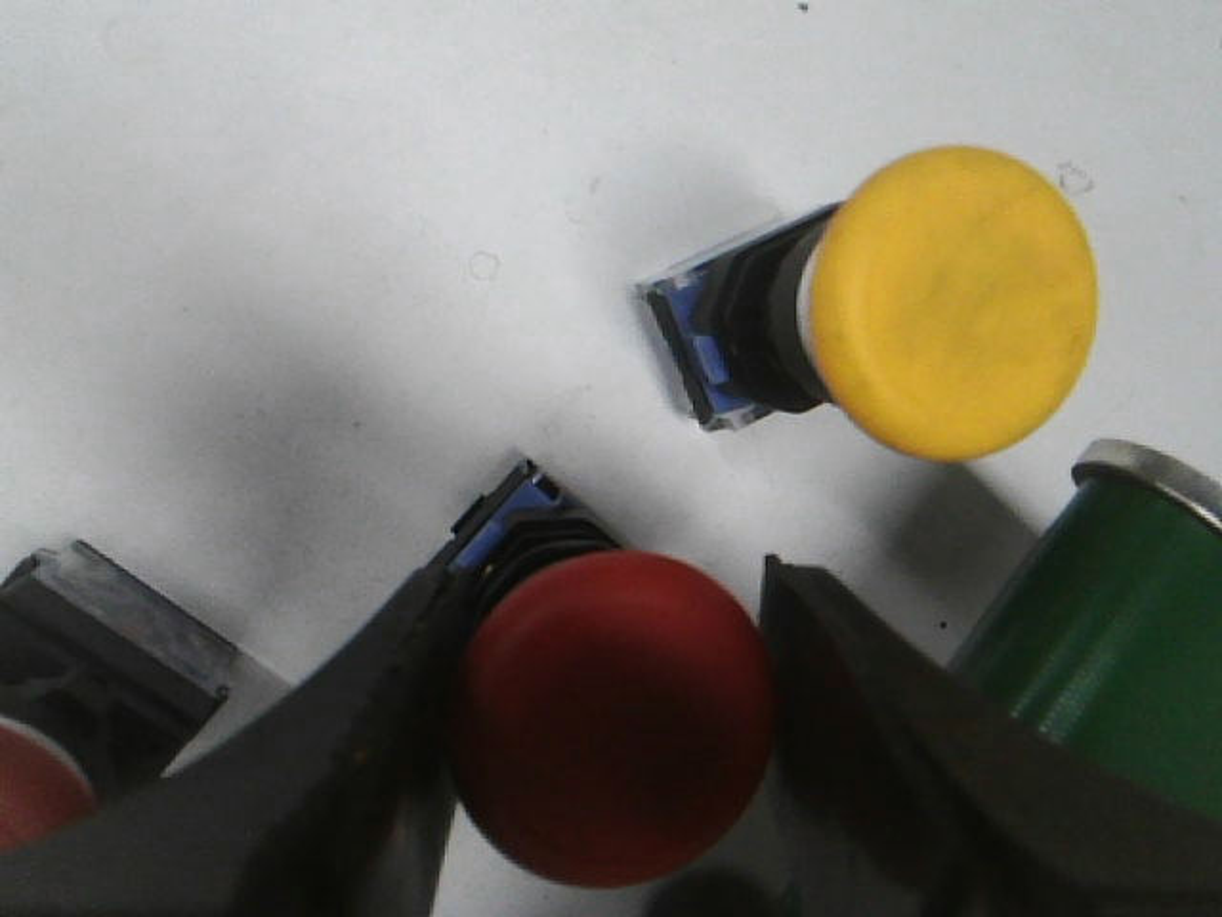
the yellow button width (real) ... 3.7 cm
